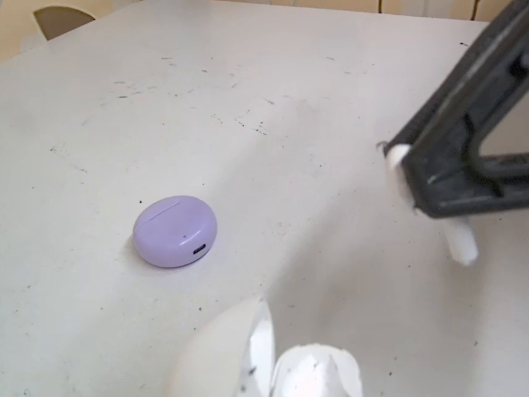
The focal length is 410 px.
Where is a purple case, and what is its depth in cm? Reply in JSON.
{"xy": [174, 231], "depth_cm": 24.3}
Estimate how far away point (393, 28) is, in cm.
53.5
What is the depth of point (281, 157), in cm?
32.8
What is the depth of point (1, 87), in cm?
45.1
